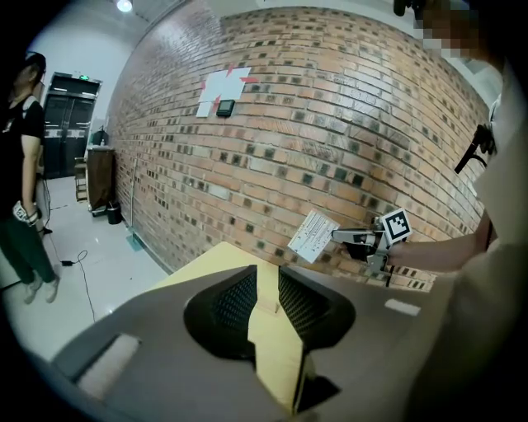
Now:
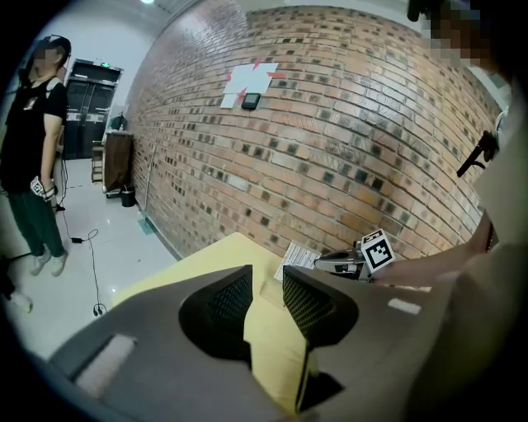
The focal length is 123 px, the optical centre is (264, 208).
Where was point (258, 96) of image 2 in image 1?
[232, 102]
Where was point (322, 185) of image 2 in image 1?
[302, 186]
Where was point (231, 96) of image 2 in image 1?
[206, 105]
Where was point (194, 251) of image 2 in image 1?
[184, 264]
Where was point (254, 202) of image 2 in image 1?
[237, 210]
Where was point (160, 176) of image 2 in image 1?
[143, 191]
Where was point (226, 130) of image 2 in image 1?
[203, 139]
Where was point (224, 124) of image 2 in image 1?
[201, 133]
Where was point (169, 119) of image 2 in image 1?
[148, 131]
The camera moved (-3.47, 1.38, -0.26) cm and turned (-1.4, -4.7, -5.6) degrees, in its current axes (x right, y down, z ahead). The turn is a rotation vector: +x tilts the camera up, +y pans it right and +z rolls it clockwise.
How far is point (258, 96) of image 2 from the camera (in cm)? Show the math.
In image 1: (232, 102)
Lens distortion: too large to triangulate
Estimated depth ≈ 49.1 cm
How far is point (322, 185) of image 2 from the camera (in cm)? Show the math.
In image 1: (302, 186)
Lens distortion: small
Corrected for the turn = (302, 186) rotated by (1.4, 4.7, 5.6) degrees = (316, 187)
Parallax in x = 316 - 322 = -6 px, too small to triangulate
Estimated depth ≈ 47.9 cm
